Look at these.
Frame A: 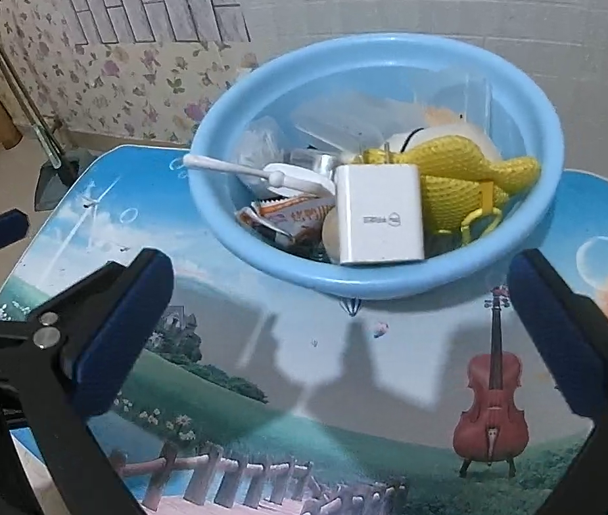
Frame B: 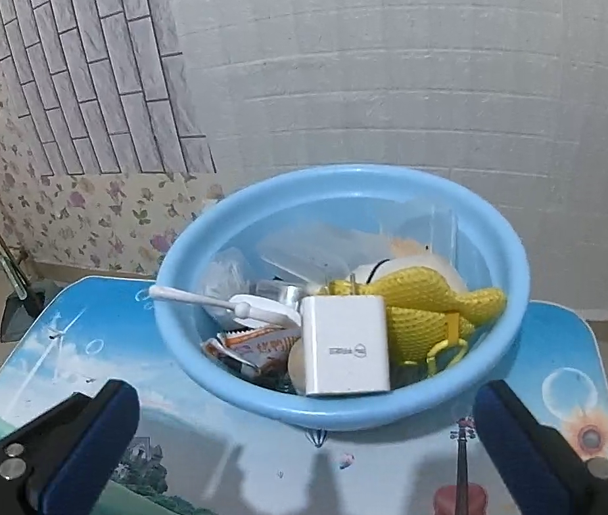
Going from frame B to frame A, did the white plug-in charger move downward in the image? No.
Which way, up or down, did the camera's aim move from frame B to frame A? Down.
